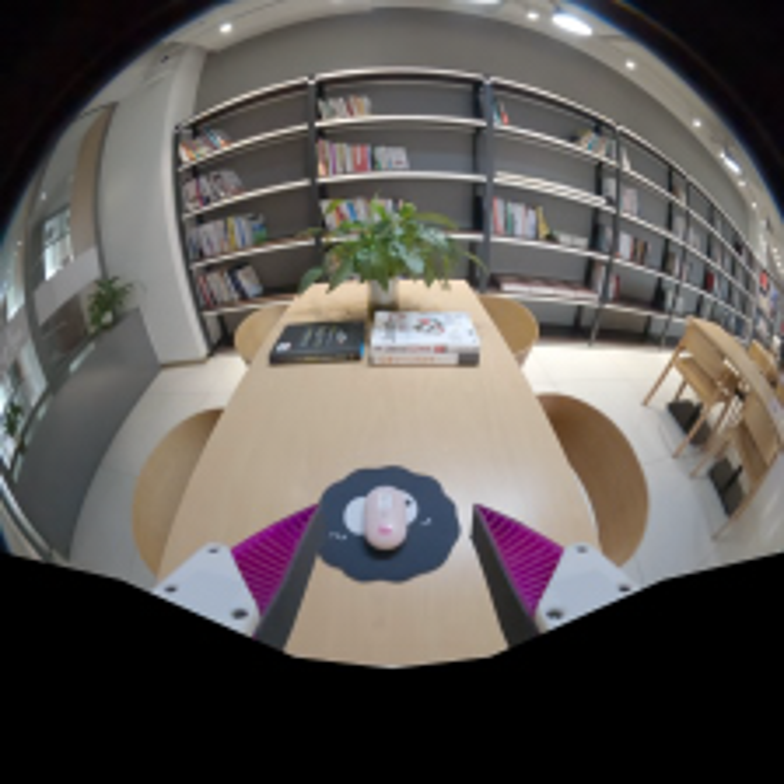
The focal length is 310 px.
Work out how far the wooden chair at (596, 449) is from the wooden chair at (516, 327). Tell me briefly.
The distance is about 24.6 inches.
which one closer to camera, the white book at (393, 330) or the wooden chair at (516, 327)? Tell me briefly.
It looks like the white book is nearer.
